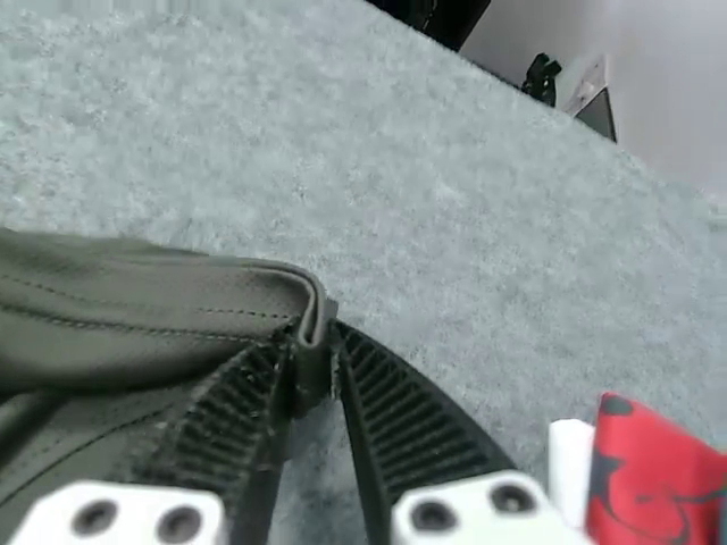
**Tell which is farther away: the surface at (620, 416) or the surface at (212, 296). Use a full sentence.**
For the surface at (620, 416) versus the surface at (212, 296), the deeper object is the surface at (620, 416).

**Tell which is farther away: the surface at (617, 177) or the surface at (158, 69). Use a full sentence.**
For the surface at (617, 177) versus the surface at (158, 69), the deeper object is the surface at (617, 177).

**Tell which is farther away: the surface at (86, 235) or the surface at (494, 240). Use a full sentence.**
For the surface at (86, 235) versus the surface at (494, 240), the deeper object is the surface at (494, 240).

**Does the gap between the lens and the surface at (106, 344) exceed 20 cm? Yes or no?**
no

